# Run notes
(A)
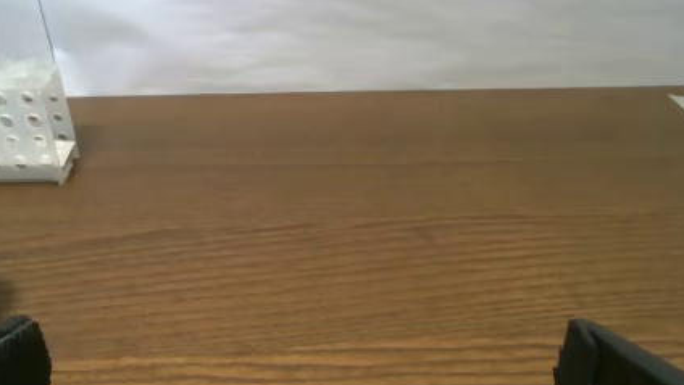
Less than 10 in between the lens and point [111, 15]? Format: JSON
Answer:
{"estimate": false}
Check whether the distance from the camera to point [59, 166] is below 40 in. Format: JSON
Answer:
{"estimate": true}
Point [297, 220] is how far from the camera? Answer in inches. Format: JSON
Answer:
{"estimate_in": 16.4}
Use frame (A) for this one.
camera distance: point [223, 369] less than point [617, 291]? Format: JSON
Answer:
{"estimate": true}
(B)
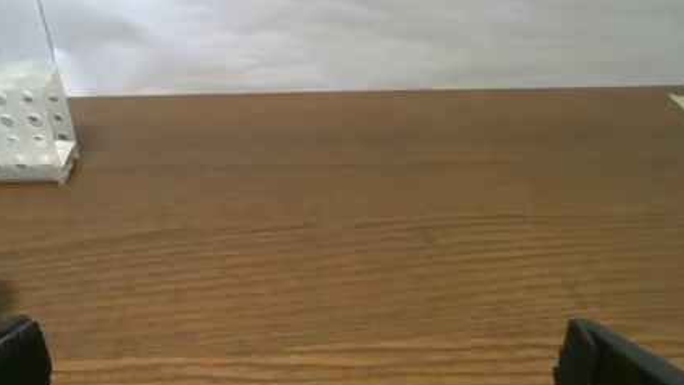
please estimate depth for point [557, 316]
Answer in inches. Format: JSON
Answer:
{"estimate_in": 13.6}
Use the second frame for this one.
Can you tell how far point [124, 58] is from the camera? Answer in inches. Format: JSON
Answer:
{"estimate_in": 22.7}
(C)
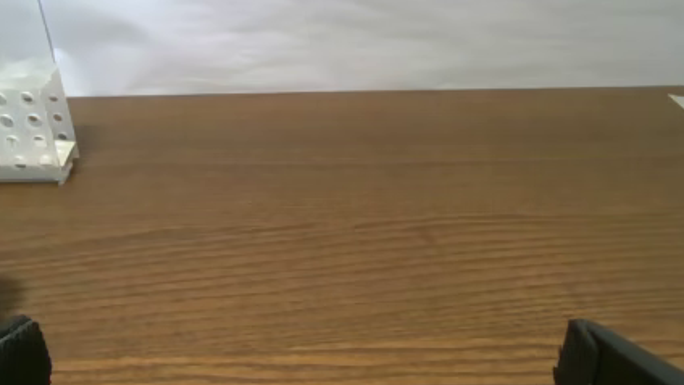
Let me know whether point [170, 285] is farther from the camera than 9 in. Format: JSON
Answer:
{"estimate": true}
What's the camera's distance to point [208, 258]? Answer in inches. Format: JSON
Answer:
{"estimate_in": 14.7}
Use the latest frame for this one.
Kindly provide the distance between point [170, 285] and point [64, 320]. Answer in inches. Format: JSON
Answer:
{"estimate_in": 2.7}
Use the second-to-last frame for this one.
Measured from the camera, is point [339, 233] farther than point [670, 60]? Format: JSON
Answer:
{"estimate": false}
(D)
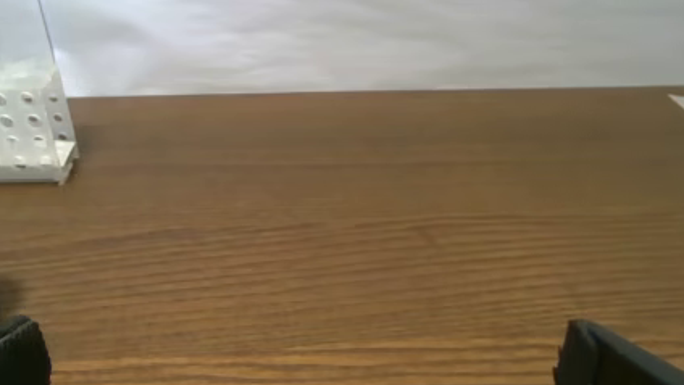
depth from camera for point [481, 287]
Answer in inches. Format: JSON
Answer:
{"estimate_in": 14.3}
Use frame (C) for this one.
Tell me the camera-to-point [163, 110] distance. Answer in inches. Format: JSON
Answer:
{"estimate_in": 22.5}
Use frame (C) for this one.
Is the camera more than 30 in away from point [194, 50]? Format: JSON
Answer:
{"estimate": false}
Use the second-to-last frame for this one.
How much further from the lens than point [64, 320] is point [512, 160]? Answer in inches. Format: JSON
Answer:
{"estimate_in": 7.9}
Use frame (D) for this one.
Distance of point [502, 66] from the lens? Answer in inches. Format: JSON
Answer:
{"estimate_in": 25.4}
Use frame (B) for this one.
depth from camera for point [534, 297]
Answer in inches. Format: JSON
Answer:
{"estimate_in": 14.2}
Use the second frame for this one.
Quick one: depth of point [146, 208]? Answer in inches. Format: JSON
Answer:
{"estimate_in": 16.5}
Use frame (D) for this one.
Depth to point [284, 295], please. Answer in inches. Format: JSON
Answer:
{"estimate_in": 13.6}
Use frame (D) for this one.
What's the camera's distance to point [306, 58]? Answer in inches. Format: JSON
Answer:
{"estimate_in": 24.0}
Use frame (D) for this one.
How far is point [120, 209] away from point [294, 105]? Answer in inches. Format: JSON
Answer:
{"estimate_in": 9.7}
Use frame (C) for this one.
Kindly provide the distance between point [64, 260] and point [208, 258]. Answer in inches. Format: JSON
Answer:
{"estimate_in": 4.1}
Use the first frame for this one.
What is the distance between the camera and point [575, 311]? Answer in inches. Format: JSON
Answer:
{"estimate_in": 13.8}
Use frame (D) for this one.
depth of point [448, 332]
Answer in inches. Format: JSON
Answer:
{"estimate_in": 13.0}
